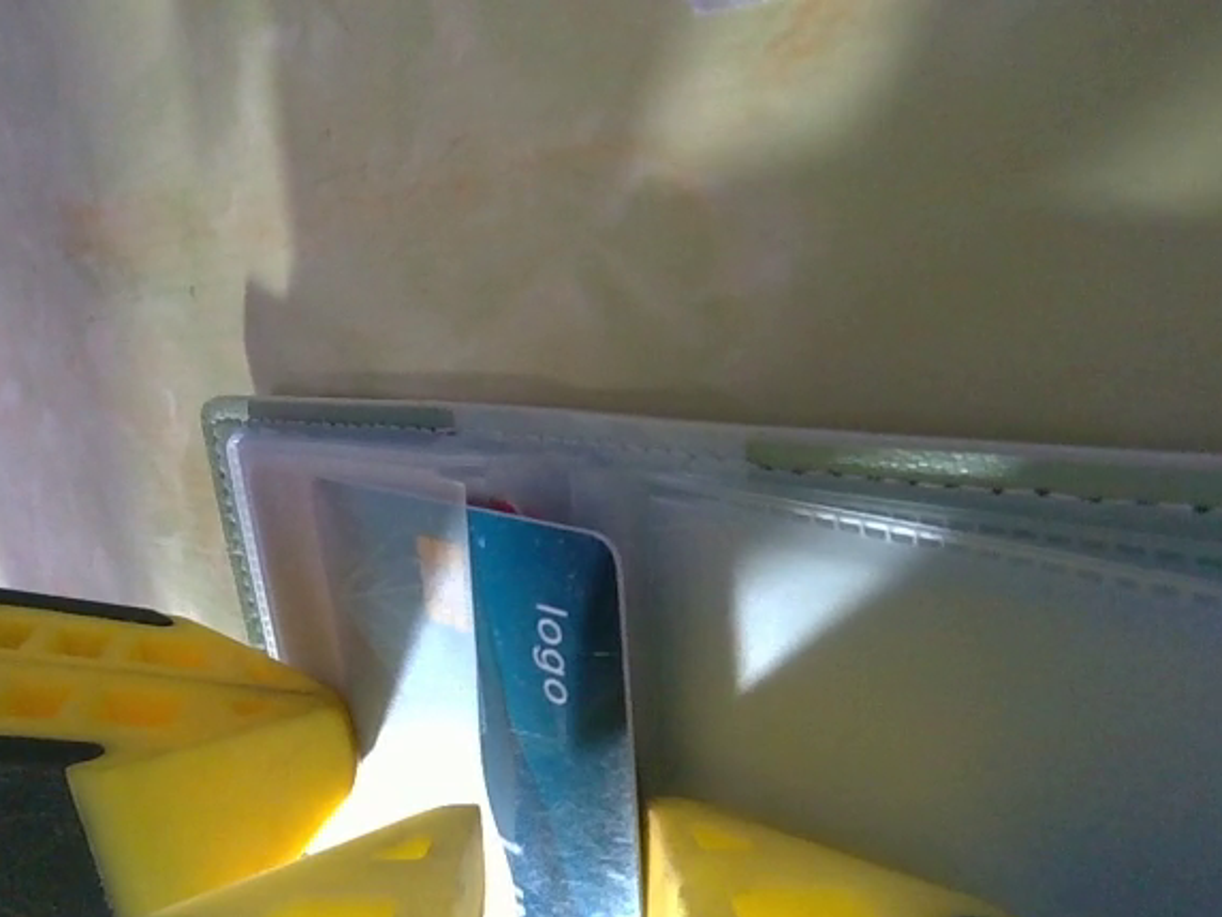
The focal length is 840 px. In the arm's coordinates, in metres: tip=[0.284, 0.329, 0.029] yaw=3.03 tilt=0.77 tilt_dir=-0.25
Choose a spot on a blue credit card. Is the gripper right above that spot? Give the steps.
Blue credit card: at (552, 663)
Where the gripper would land: (569, 834)
Offset right in the picture ~ -0.002 m
Offset up in the picture ~ 0.021 m
Picture right, in the arm's axes = (cos(yaw), sin(yaw)) = (cos(3.03), sin(3.03)) = (-0.994, 0.111)
Picture up, in the arm's axes = (-sin(yaw), cos(yaw)) = (-0.111, -0.994)
Move = offset right * picture right + offset up * picture up = -0.002 * (-0.994, 0.111) + 0.021 * (-0.111, -0.994) = (0.000, -0.021) m
Target = tip + move = (0.284, 0.329) + (0.000, -0.021) = (0.284, 0.308) m
Distance to move = sqrt(0.000**2 + (-0.021)**2) = 0.021 m
Lined up (within 0.02 m)? 0.021 >= 0.02, so no
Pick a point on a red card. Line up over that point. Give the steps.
Red card: at (498, 505)
Where the gripper would land: (569, 834)
Offset right in the picture ~ -0.011 m
Offset up in the picture ~ 0.036 m
Picture right, in the arm's axes = (cos(yaw), sin(yaw)) = (cos(3.03), sin(3.03)) = (-0.994, 0.111)
Picture up, in the arm's axes = (-sin(yaw), cos(yaw)) = (-0.111, -0.994)
Move = offset right * picture right + offset up * picture up = -0.011 * (-0.994, 0.111) + 0.036 * (-0.111, -0.994) = (0.007, -0.037) m
Target = tip + move = (0.284, 0.329) + (0.007, -0.037) = (0.291, 0.292) m
Distance to move = sqrt(0.007**2 + (-0.037)**2) = 0.038 m
Lined up to begin with (within 0.02 m)? 0.038 >= 0.02, so no
